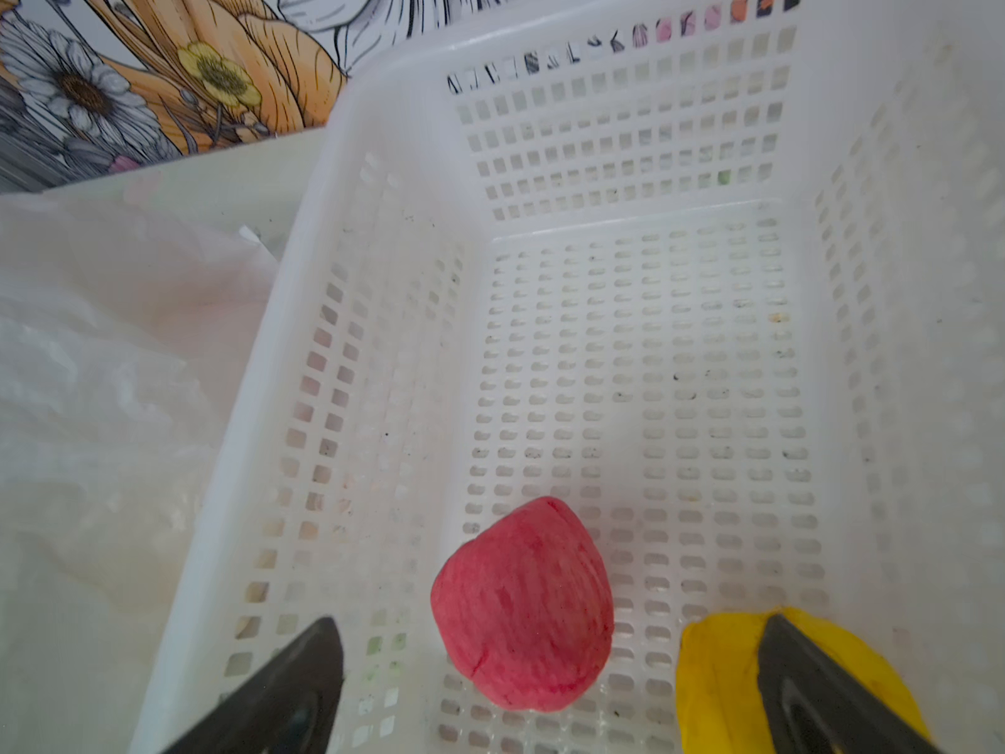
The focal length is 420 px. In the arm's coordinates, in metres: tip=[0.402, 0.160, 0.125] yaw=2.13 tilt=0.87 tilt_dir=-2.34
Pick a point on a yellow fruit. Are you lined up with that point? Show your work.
Yellow fruit: at (721, 679)
Going straight down, the gripper lands at: (588, 619)
Error right in the picture ≈ 0.040 m
Error up in the picture ≈ -0.015 m
Picture right, in the arm's axes = (cos(yaw), sin(yaw)) = (cos(2.13), sin(2.13)) = (-0.531, 0.848)
Picture up, in the arm's axes = (-sin(yaw), cos(yaw)) = (-0.848, -0.531)
Move = error right × picture right + error up × picture up = 0.040 × (-0.531, 0.848) + (-0.015) × (-0.848, -0.531) = (-0.009, 0.042) m
New position = tip + move = (0.402, 0.160) + (-0.009, 0.042) = (0.393, 0.202) m
Distance to move = √((-0.009)² + 0.042²) = 0.043 m
Lined up (within 0.02 m)? 0.043 ≥ 0.02, so no
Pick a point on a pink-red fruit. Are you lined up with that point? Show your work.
Pink-red fruit: at (524, 607)
Going straight down, the gripper lands at: (588, 619)
Error right in the picture ≈ -0.020 m
Error up in the picture ≈ 0.004 m
Picture right, in the arm's axes = (cos(yaw), sin(yaw)) = (cos(2.13), sin(2.13)) = (-0.531, 0.848)
Picture up, in the arm's axes = (-sin(yaw), cos(yaw)) = (-0.848, -0.531)
Move = error right × picture right + error up × picture up = -0.020 × (-0.531, 0.848) + 0.004 × (-0.848, -0.531) = (0.007, -0.019) m
New position = tip + move = (0.402, 0.160) + (0.007, -0.019) = (0.409, 0.141) m
Distance to move = √(0.007² + (-0.019)²) = 0.02025 m
Lined up (within 0.02 m)? 0.02025 ≥ 0.02, so no
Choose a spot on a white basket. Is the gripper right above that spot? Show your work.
White basket: at (545, 39)
Going straight down, the gripper lands at: (588, 619)
Error right in the picture ≈ -0.003 m
Error up in the picture ≈ 0.229 m
Picture right, in the arm's axes = (cos(yaw), sin(yaw)) = (cos(2.13), sin(2.13)) = (-0.531, 0.848)
Picture up, in the arm's axes = (-sin(yaw), cos(yaw)) = (-0.848, -0.531)
Move = error right × picture right + error up × picture up = -0.003 × (-0.531, 0.848) + 0.229 × (-0.848, -0.531) = (-0.193, -0.124) m
New position = tip + move = (0.402, 0.160) + (-0.193, -0.124) = (0.209, 0.036) m
Distance to move = √((-0.193)² + (-0.124)²) = 0.229 m
Lined up (within 0.02 m)? 0.229 ≥ 0.02, so no
